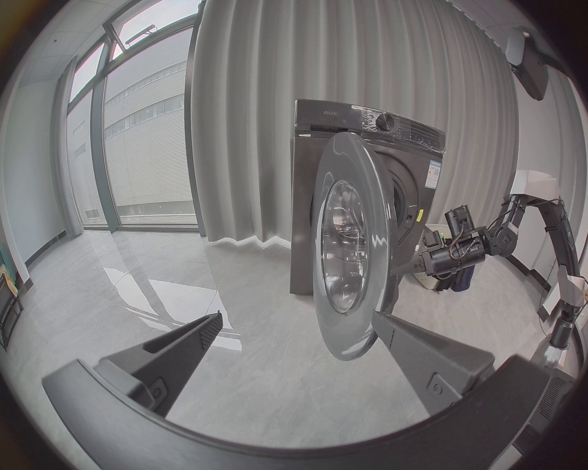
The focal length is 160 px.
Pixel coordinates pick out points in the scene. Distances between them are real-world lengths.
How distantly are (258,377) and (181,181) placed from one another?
150.0 centimetres

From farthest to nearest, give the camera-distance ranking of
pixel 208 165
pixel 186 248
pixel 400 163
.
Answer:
pixel 186 248 → pixel 208 165 → pixel 400 163

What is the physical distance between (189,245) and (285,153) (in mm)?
1047

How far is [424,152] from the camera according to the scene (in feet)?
1.463

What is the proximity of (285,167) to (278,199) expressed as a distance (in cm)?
23.6

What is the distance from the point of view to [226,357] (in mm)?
492

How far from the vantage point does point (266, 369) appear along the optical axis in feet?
1.535

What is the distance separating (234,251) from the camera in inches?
44.90

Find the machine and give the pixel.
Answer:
(367,183)

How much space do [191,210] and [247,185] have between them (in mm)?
720

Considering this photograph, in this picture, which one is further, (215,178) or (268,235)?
(268,235)

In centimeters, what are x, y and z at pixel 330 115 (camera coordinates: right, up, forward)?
(11.5, 37.3, 42.0)

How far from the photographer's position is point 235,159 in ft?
3.149

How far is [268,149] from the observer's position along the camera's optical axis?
947 mm

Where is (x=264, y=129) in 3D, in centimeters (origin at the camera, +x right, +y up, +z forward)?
(-18.4, 65.7, 87.6)

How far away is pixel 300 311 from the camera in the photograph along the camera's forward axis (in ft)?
2.360

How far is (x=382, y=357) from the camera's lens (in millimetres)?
492

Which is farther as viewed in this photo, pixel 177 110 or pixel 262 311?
pixel 177 110
